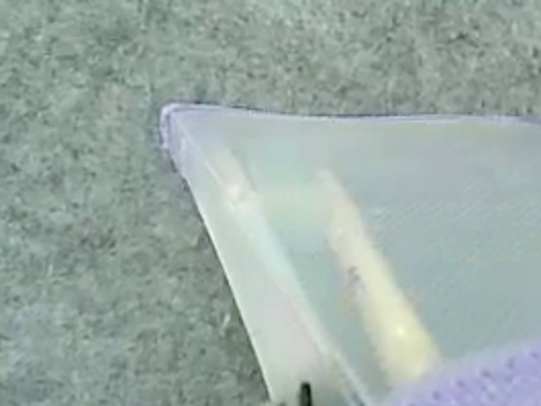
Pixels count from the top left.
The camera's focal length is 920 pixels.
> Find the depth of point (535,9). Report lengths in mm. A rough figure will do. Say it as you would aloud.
Three hundred fifty millimetres
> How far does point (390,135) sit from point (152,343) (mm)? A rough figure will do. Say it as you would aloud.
Ninety-seven millimetres
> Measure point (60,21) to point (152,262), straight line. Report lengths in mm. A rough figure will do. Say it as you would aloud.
Eighty millimetres
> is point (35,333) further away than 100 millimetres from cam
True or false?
True
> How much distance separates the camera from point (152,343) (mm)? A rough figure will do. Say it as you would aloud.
Two hundred eighty-three millimetres
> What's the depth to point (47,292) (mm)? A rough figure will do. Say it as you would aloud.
Two hundred eighty millimetres
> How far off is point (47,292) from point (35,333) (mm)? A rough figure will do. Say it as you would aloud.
Twelve millimetres
